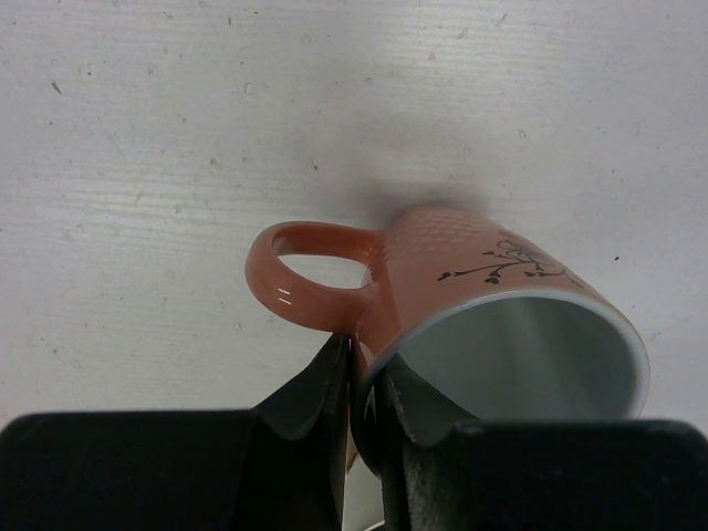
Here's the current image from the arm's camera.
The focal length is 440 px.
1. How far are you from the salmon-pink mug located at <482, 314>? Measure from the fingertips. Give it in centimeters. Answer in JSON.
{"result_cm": 5.3}
